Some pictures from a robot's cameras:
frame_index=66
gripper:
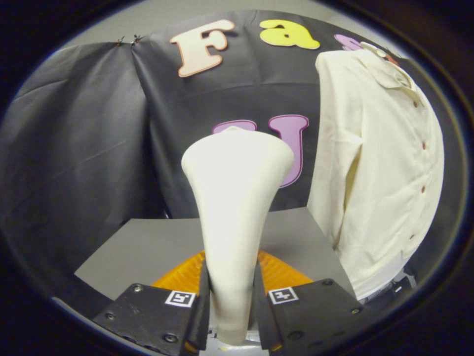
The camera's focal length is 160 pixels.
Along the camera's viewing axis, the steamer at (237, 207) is eleven centimetres out.
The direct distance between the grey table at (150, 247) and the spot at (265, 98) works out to fifty-six centimetres.
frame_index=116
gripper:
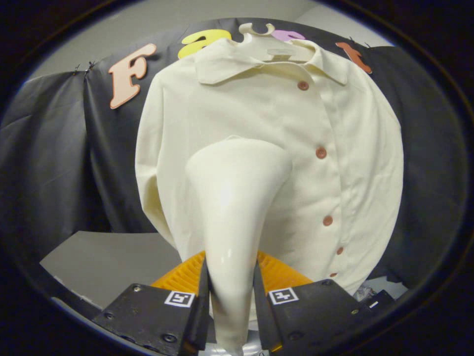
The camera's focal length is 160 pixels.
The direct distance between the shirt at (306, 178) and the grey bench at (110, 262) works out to forty-four centimetres.
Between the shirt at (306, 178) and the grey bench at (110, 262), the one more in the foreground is the shirt.
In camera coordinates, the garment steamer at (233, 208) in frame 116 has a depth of eleven centimetres.
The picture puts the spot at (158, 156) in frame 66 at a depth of fifty-one centimetres.
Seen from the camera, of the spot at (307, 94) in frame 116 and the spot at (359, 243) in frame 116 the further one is the spot at (359, 243) in frame 116.
